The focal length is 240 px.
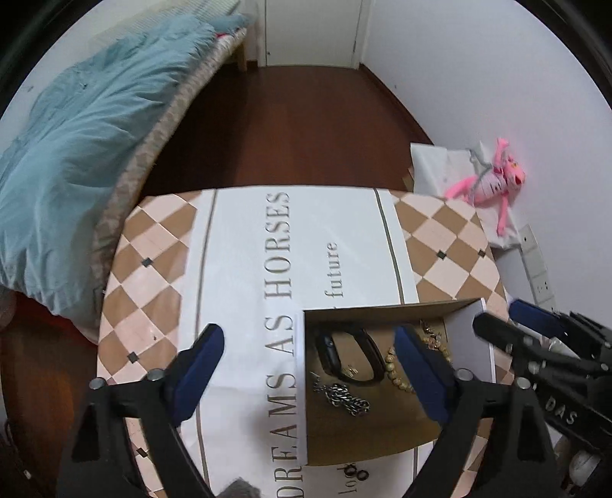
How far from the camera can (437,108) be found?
88.2 cm

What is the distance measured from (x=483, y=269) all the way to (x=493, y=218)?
1.884 ft

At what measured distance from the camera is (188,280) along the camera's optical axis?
9.61 inches

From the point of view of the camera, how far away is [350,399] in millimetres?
197

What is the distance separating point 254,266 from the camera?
0.845ft

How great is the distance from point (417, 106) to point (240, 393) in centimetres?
151.5

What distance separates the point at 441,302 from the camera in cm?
17.8

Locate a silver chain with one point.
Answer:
(345, 398)

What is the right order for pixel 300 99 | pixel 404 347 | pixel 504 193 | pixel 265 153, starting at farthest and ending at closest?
pixel 300 99
pixel 265 153
pixel 504 193
pixel 404 347

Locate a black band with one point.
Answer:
(344,355)

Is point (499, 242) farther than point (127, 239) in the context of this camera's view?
Yes

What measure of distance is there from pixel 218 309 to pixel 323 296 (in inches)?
4.45

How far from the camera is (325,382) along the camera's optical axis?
206 mm

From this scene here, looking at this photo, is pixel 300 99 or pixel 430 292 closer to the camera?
pixel 430 292

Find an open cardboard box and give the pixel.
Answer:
(469, 341)

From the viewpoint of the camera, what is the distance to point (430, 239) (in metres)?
0.290

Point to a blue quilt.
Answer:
(76,134)

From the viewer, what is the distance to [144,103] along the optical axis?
31.6cm

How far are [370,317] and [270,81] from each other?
188.6cm

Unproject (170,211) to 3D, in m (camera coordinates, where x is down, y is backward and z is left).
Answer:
(-0.068, -0.283, 0.191)

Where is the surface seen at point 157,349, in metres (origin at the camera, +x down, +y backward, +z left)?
(0.098, -0.206, 0.165)

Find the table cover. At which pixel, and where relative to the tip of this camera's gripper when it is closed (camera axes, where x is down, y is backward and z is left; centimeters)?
(238, 267), offset (-2.7, -12.5, 7.8)
